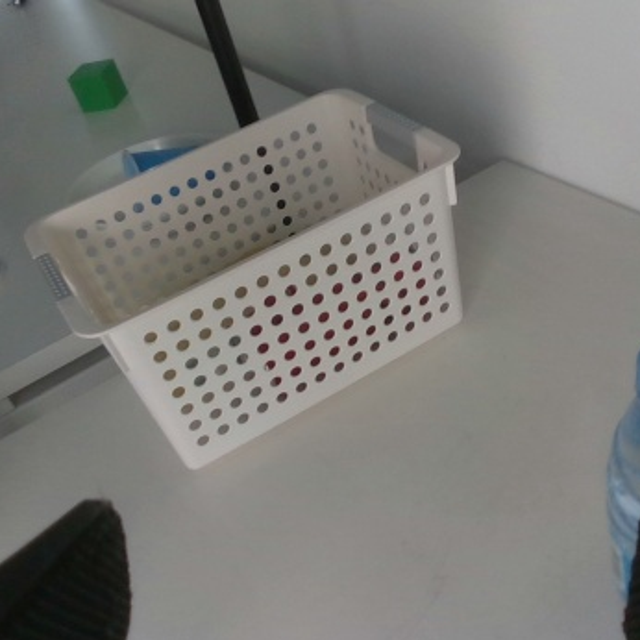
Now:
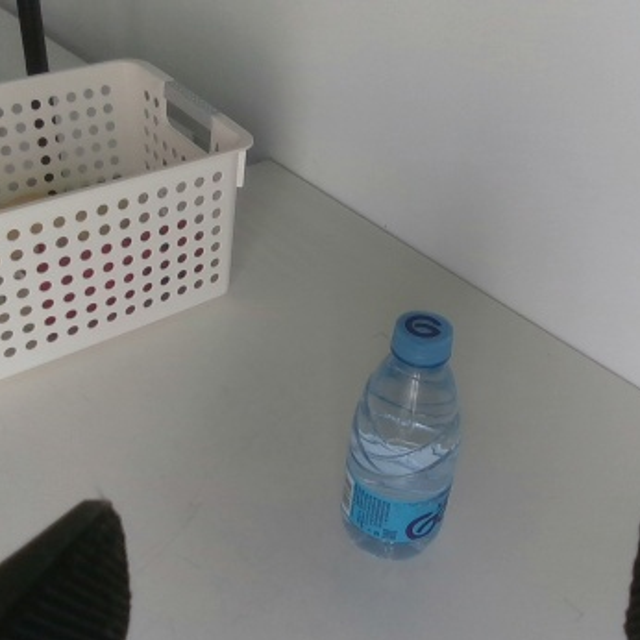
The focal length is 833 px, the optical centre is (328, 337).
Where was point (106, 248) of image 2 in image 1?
[317, 298]
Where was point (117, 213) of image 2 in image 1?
[322, 260]
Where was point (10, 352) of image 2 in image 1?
[243, 418]
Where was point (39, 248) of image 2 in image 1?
[249, 311]
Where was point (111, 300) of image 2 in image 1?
[335, 350]
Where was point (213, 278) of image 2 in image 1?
[443, 307]
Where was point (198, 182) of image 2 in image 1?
[404, 209]
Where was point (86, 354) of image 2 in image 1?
[319, 409]
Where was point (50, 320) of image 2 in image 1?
[276, 381]
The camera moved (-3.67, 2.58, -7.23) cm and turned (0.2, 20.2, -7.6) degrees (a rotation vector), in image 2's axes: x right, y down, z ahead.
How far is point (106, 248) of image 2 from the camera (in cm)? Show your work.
Same point in image 1: (317, 298)
Lens distortion: small
With the camera's turn undone = (317, 298) rotated by (-0.2, -20.2, 7.6) degrees = (16, 277)
Shift in x = 16 - 106 = -90 px
Pixels from centre = 16 - 328 = -312 px
Depth = (focal length · move right - pixels from centre · move ahead) / shift = (833 · (-3.67) - (-312) · (-7.23)) / (-90) = (-3057.11 - 2255.76) / (-90) = -5312.87 / (-90) = 59.0 cm
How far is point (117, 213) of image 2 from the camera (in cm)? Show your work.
Same point in image 1: (322, 260)
Lens distortion: small
With the camera's turn undone = (322, 260) rotated by (-0.2, -20.2, 7.6) degrees = (27, 237)
Shift in x = 27 - 117 = -90 px
Pixels from centre = 27 - 328 = -301 px
Depth = (focal length · move right - pixels from centre · move ahead) / shift = (833 · (-3.67) - (-301) · (-7.23)) / (-90) = (-3057.11 - 2176.23) / (-90) = -5233.34 / (-90) = 58.1 cm
